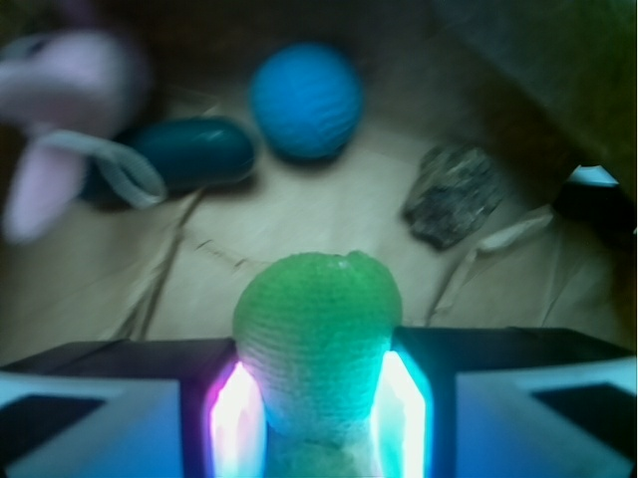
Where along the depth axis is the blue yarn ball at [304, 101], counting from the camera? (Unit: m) 0.110 meters
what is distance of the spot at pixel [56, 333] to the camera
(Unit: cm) 12.3 centimeters
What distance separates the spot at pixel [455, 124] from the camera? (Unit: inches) 5.5 inches
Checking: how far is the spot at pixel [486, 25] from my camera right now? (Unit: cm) 9.6 centimeters
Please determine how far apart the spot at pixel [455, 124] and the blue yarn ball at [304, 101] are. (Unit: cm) 7.2 centimeters
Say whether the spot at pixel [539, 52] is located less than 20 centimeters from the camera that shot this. Yep
